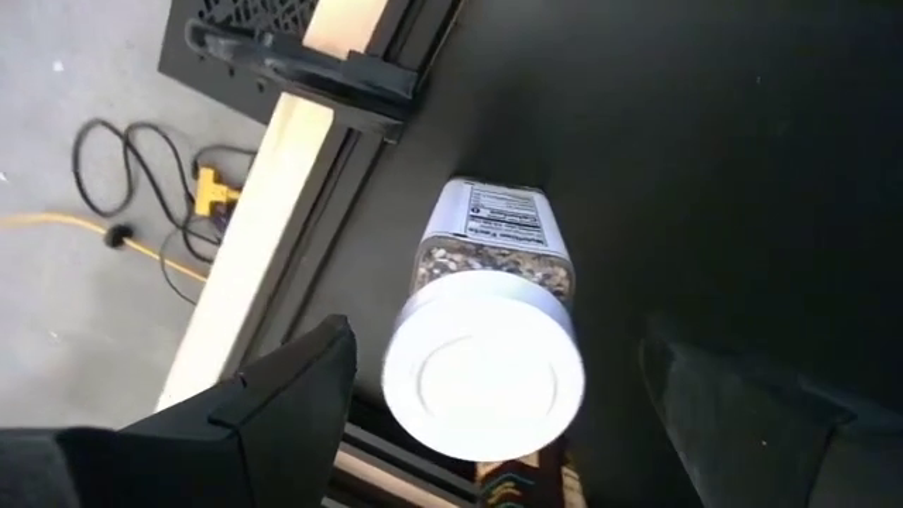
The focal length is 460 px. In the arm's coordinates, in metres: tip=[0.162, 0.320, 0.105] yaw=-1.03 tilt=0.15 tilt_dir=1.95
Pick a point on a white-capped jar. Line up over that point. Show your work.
White-capped jar: pixel (487, 339)
Going straight down, the gripper lands at: (498, 339)
Offset right in the image ~ -0.001 m
Offset up in the image ~ 0.009 m
Image right, in the arm's axes = (cos(yaw), sin(yaw)) = (cos(-1.03), sin(-1.03)) = (0.515, -0.857)
Image up, in the arm's axes = (-sin(yaw), cos(yaw)) = (0.857, 0.515)
Move = offset right * image right + offset up * image up = -0.001 * (0.515, -0.857) + 0.009 * (0.857, 0.515) = (0.007, 0.005) m
Goal = tip + move = (0.162, 0.320) + (0.007, 0.005) = (0.169, 0.325) m
Length of the move = sqrt(0.007**2 + 0.005**2) = 0.009 m
Lined up to begin with (within 0.02 m)? 0.009 < 0.02, so yes
